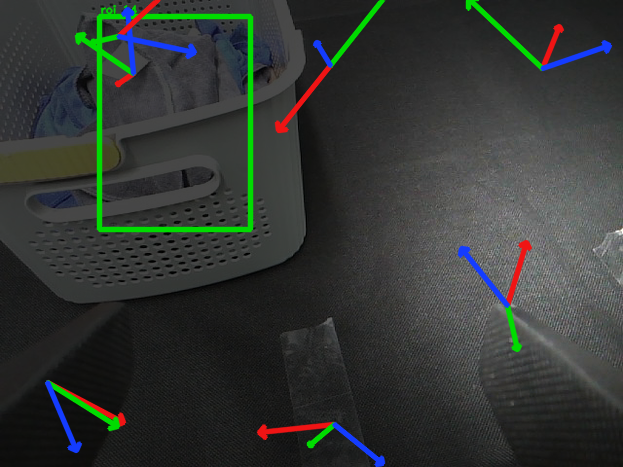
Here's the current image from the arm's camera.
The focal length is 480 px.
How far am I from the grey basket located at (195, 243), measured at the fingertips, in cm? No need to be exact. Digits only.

26

